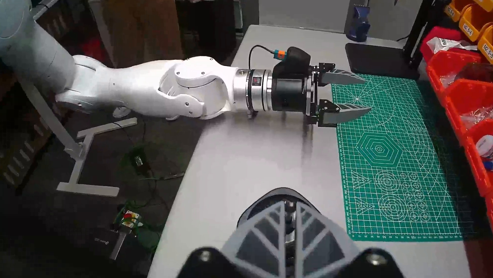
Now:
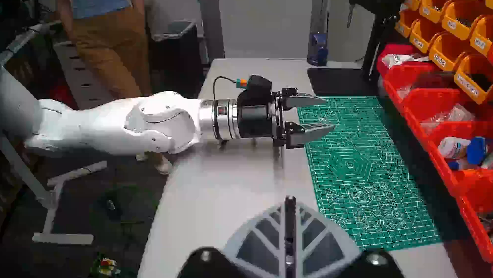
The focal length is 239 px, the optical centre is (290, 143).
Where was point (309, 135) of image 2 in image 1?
[343, 115]
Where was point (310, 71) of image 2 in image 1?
[348, 46]
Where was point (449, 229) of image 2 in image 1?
[472, 228]
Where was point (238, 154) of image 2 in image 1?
[268, 126]
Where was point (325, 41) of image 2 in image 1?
[367, 15]
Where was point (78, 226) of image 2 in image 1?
[104, 178]
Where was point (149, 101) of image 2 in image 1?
[185, 65]
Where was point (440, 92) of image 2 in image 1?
[484, 86]
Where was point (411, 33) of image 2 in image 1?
[461, 18]
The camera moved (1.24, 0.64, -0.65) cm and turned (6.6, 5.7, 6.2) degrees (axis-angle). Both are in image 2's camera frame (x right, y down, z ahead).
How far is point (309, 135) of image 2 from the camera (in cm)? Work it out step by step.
In image 1: (343, 115)
Lens distortion: small
Without the rotation = (343, 115) rotated by (-6.6, -5.7, -6.2) degrees = (316, 139)
Shift in x = 316 - 309 = 7 px, too small to triangulate
Estimated depth ≈ 39.3 cm
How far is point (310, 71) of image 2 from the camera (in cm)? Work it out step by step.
In image 1: (348, 46)
Lens distortion: small
Without the rotation = (348, 46) rotated by (-6.6, -5.7, -6.2) degrees = (313, 74)
Shift in x = 313 - 310 = 3 px, too small to triangulate
Estimated depth ≈ 76.8 cm
